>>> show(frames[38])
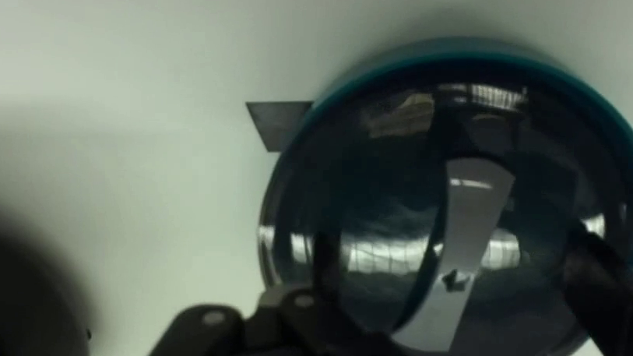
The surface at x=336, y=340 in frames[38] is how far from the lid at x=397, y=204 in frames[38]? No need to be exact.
~8 cm

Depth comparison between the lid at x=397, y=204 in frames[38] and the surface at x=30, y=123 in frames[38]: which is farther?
the surface at x=30, y=123 in frames[38]

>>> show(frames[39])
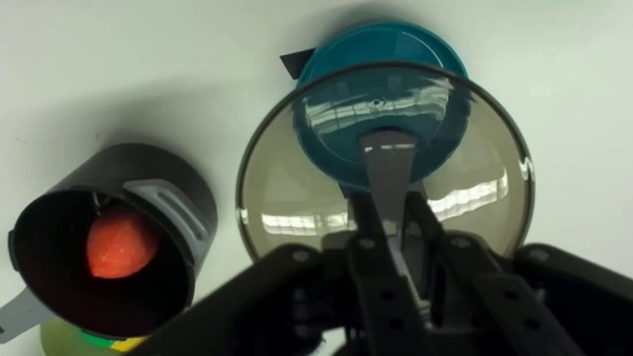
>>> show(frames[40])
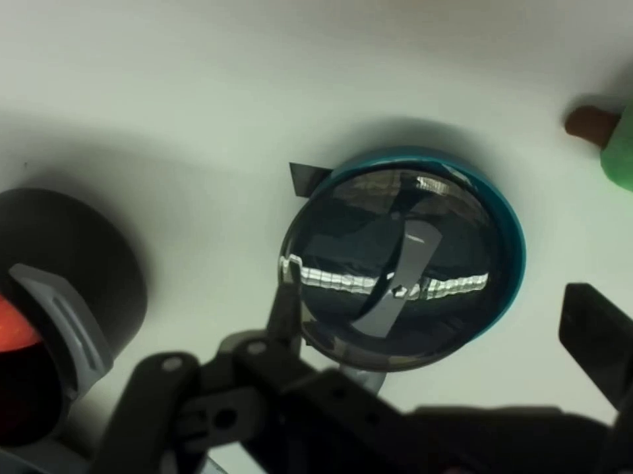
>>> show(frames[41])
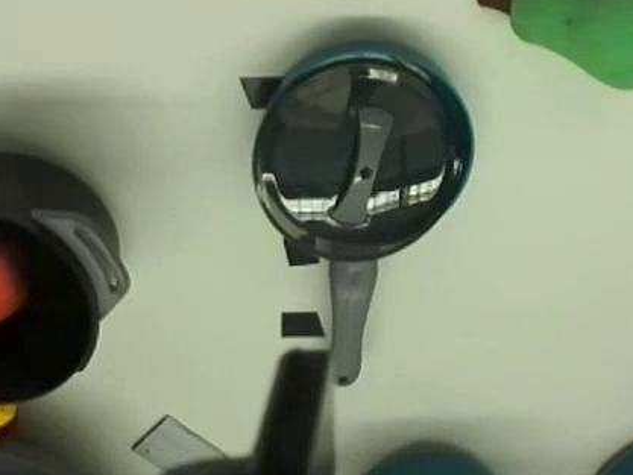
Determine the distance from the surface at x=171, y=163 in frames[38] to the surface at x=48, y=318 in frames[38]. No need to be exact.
~7 cm

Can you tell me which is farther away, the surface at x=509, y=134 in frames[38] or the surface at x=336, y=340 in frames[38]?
the surface at x=509, y=134 in frames[38]

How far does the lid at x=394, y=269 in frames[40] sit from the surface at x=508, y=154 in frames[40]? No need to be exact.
~8 cm

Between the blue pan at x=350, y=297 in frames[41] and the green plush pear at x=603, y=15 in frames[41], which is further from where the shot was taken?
the blue pan

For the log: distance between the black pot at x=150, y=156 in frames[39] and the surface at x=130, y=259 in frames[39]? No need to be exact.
~8 cm

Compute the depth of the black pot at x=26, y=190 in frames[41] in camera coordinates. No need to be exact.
~56 cm

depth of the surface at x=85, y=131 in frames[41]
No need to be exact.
~61 cm

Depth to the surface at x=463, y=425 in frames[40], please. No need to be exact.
~9 cm

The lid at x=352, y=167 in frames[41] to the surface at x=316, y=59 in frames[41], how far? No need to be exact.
~6 cm

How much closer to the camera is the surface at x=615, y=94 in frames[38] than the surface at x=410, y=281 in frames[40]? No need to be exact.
7 cm

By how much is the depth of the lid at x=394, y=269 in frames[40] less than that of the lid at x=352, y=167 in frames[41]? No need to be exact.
35 cm

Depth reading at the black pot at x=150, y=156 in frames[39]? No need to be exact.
~31 cm

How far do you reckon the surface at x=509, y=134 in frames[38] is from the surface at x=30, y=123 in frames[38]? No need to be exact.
~16 cm

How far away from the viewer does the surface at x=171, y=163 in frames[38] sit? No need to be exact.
~20 cm

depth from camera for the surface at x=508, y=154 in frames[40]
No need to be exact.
~23 cm

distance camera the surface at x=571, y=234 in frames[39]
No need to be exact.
~38 cm

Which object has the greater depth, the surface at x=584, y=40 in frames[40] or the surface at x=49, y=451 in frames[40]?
the surface at x=49, y=451 in frames[40]

